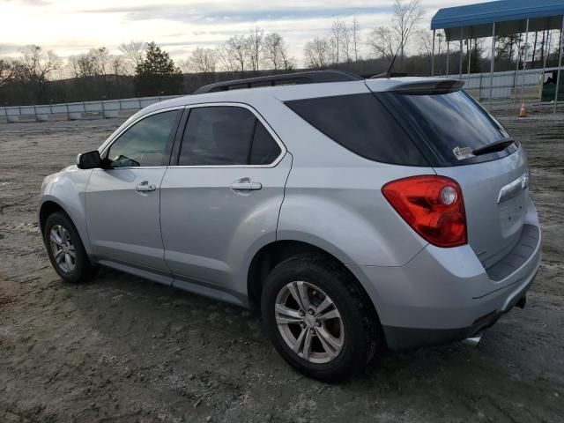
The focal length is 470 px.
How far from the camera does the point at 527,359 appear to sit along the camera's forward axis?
3.08 m

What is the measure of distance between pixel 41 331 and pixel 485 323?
3349mm

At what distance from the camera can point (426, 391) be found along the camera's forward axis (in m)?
2.83

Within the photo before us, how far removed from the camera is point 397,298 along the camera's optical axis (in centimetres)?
251

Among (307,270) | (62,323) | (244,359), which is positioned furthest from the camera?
(62,323)

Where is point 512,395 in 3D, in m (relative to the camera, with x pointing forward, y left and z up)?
(2.74, -1.34, -1.07)

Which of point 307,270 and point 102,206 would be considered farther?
point 102,206

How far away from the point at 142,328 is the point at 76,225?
1367 millimetres

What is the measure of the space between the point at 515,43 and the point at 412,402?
42.0 metres

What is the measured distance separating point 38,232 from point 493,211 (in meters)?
6.45

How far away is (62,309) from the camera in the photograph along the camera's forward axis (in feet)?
14.0

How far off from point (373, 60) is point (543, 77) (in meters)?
31.8

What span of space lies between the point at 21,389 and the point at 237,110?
2349 mm

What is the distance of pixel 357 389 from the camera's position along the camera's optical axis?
114 inches

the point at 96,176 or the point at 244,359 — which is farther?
the point at 96,176

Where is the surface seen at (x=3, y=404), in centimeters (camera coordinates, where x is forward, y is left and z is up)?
(296, 174, -121)

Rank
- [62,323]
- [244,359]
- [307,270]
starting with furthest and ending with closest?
[62,323]
[244,359]
[307,270]

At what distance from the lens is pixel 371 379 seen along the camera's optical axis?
9.76ft

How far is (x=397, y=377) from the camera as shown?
2.98 m

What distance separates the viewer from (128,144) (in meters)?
4.17

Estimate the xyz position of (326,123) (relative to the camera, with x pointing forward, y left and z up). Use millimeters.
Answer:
(2850, -268, 529)

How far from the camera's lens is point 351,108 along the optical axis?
280 cm

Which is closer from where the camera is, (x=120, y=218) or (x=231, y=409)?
(x=231, y=409)
